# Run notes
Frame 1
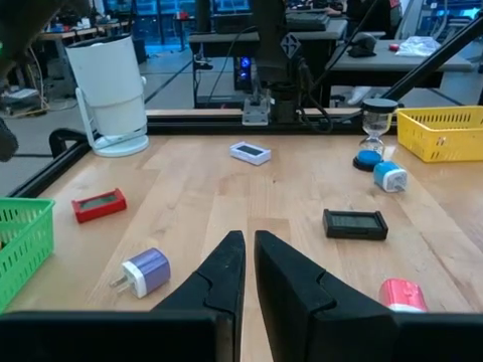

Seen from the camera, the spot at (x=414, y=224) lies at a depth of 384 mm.
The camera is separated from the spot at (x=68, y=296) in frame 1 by 284 mm.
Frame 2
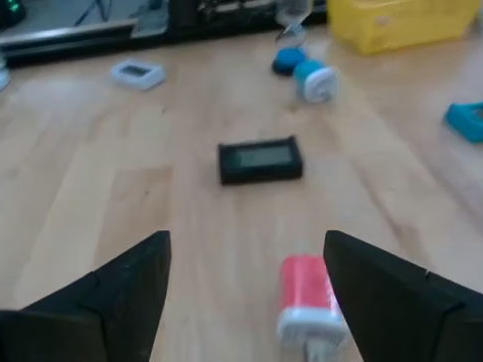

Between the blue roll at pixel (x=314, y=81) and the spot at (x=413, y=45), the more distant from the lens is the spot at (x=413, y=45).
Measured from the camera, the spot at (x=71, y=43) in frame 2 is 470 mm away.
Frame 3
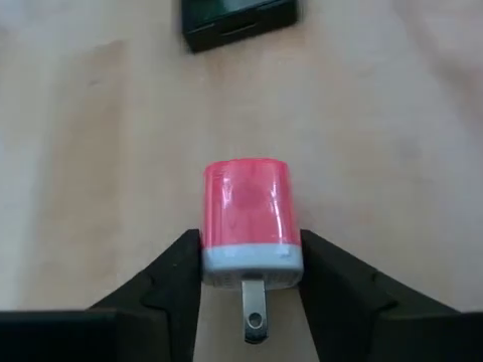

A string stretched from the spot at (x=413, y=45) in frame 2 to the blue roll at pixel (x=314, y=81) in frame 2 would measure 181 mm.
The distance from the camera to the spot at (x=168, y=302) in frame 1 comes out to 59 mm.
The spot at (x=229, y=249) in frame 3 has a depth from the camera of 86 mm.
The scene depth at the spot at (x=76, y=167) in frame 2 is 275 mm.
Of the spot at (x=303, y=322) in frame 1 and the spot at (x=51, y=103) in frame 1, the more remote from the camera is the spot at (x=51, y=103) in frame 1.
